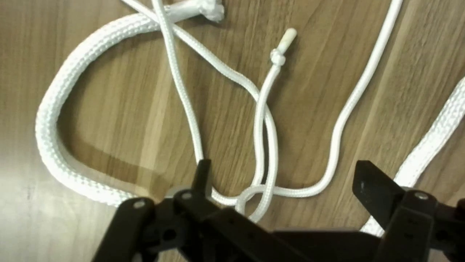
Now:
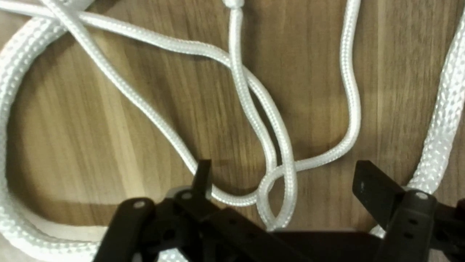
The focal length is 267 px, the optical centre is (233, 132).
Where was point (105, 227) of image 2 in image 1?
[112, 178]
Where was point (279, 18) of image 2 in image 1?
[303, 81]
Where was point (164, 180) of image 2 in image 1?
[173, 160]
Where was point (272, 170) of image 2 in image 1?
[256, 185]
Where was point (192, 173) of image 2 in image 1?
[196, 164]
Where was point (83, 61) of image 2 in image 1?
[156, 53]
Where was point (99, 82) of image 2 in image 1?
[160, 72]
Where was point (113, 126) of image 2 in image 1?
[155, 106]
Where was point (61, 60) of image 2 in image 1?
[141, 46]
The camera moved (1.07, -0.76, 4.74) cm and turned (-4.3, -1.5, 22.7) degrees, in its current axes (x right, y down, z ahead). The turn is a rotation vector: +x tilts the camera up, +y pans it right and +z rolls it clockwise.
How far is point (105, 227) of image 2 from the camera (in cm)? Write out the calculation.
In image 1: (112, 178)
Lens distortion: small
Corrected for the turn = (112, 178) rotated by (4.3, 1.5, -22.7) degrees = (144, 198)
Shift in x = 144 - 105 = 39 px
Pixels from centre = 144 - 233 = -89 px
Depth = (focal length · move right - pixels from centre · move ahead) / shift = (267 · 1.07 - (-89) · 4.74) / 39 = (285.69 - (-421.86)) / 39 = 707.55 / 39 = 18.1 cm
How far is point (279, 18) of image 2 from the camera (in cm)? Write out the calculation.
In image 1: (303, 81)
Lens distortion: small
Corrected for the turn = (303, 81) rotated by (4.3, 1.5, -22.7) degrees = (282, 35)
Shift in y = 35 - 18 = 17 px
Pixels from centre = 35 - 132 = -97 px
Depth = (focal length · move down - pixels from centre · move ahead) / shift = (267 · (-0.76) - (-97) · 4.74) / 17 = (-202.92 - (-459.78)) / 17 = 256.86 / 17 = 15.1 cm
